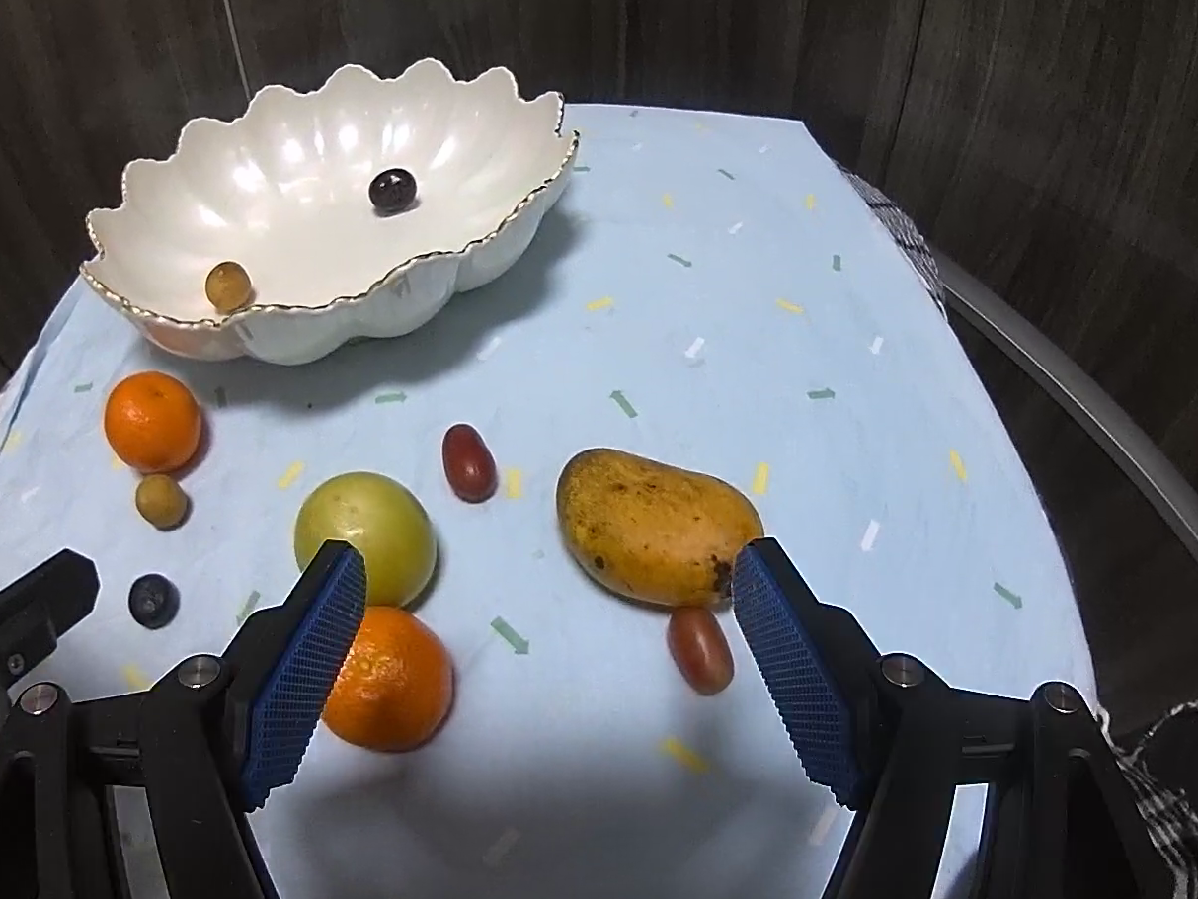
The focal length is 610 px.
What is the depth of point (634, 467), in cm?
20.3
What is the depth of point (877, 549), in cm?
20.1
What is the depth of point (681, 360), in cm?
27.6
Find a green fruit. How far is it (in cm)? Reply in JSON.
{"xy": [360, 508], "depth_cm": 17.9}
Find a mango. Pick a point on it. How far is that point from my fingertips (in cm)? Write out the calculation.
Where the fingertips would meet: at (553, 551), depth ~ 12.9 cm
Mango: at (657, 531), depth ~ 18.0 cm
Forward = object depth - fingertip depth = 18.0 - 12.9 = 5.1 cm
Right of the fingertips ~ 3.2 cm
Down from the fingertips ~ 0.8 cm
Straight-line distance = sqrt(forward**2 + right**2 + down**2) = sqrt(5.1**2 + 3.2**2 + 0.8**2) = 6.1 cm
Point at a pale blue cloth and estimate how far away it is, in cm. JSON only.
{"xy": [712, 281], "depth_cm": 31.4}
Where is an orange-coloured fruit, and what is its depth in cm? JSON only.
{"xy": [388, 699], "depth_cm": 14.8}
